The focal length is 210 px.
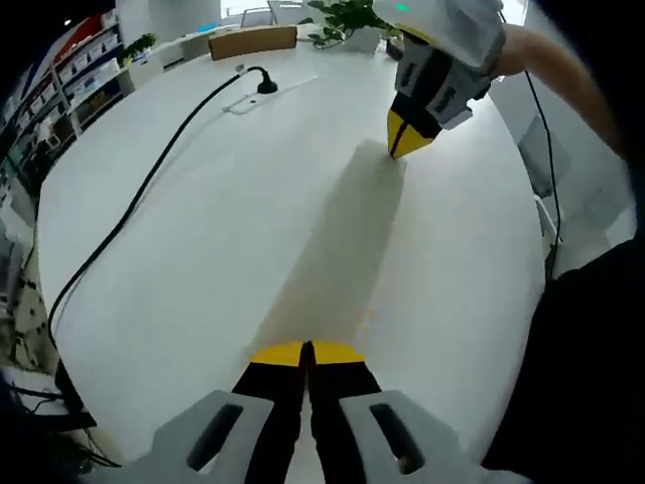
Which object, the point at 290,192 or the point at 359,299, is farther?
the point at 290,192

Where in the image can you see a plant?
(348, 20)

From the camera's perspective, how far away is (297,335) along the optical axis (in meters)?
0.145

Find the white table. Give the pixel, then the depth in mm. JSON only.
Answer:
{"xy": [202, 232], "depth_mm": 175}

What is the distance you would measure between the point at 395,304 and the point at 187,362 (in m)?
0.175

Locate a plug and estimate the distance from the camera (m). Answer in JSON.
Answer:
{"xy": [266, 85], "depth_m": 0.288}

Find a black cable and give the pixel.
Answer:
(147, 179)

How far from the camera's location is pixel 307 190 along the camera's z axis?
0.205 m

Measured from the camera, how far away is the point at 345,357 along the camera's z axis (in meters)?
0.085

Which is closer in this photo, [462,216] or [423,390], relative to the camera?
[423,390]

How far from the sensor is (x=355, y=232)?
0.616ft

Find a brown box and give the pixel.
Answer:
(252,40)

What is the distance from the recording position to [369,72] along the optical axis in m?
0.416

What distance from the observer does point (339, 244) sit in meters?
0.181

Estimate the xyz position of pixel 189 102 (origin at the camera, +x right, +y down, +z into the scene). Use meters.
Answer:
(-0.243, -0.274, 0.290)

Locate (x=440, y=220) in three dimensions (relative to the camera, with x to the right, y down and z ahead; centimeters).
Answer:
(13.9, -2.6, 20.6)

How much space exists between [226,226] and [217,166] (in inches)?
3.30

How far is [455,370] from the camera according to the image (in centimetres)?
13.6

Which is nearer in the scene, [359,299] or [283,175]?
[359,299]

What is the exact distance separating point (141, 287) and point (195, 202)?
0.101 meters

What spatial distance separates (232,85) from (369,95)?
277 mm

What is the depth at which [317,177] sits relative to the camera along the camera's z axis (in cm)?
21.4
